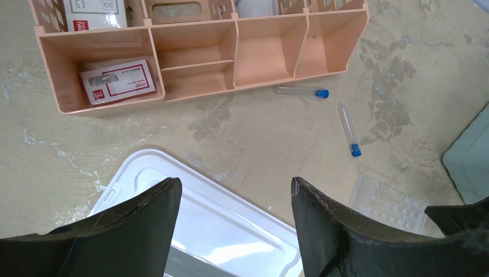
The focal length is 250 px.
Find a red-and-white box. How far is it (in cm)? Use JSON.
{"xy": [117, 81], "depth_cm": 27.0}
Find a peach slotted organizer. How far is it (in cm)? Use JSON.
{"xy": [196, 52], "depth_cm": 30.2}
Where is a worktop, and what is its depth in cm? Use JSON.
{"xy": [259, 139], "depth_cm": 34.5}
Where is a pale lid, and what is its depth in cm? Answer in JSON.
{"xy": [230, 231], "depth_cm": 32.8}
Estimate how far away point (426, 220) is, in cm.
46.1
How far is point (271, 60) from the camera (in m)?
0.32
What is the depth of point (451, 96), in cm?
46.3
